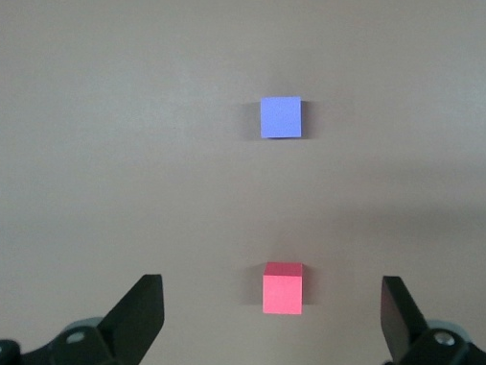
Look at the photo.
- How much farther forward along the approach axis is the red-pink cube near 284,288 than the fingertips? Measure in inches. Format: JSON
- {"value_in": 15.8}
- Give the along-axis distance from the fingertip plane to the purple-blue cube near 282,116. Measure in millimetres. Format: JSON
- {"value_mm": 405}
